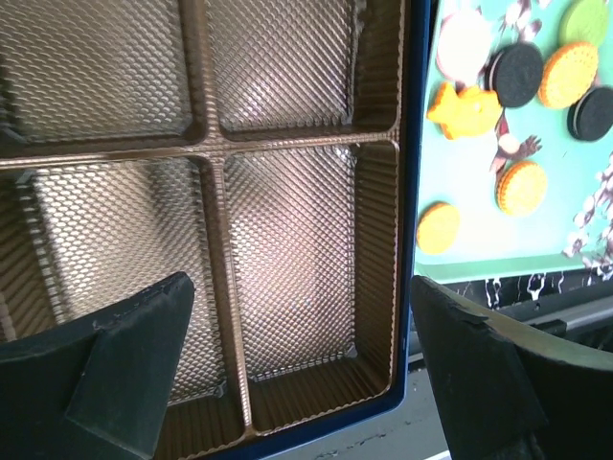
**Imagine a barrier running down the left edge of the frame. Which would be nearer to it sideways, the green cookie at (584, 23) or the pink cookie at (465, 38)?**
the pink cookie

**For the quickest grab of the mint-green tray at (496, 244), should the gripper parked at the right or left edge of the picture be used?**
right

**To slide the green cookie at (584, 23) until it touches the pink cookie at (465, 38), which way, left or right, must the green cookie at (584, 23) be pushed as seen in the image?**
left

**Suppose the image is cut down the middle and the two halves trade places. Would the black cookie at (513, 76) then sit in the left-hand half?**
yes

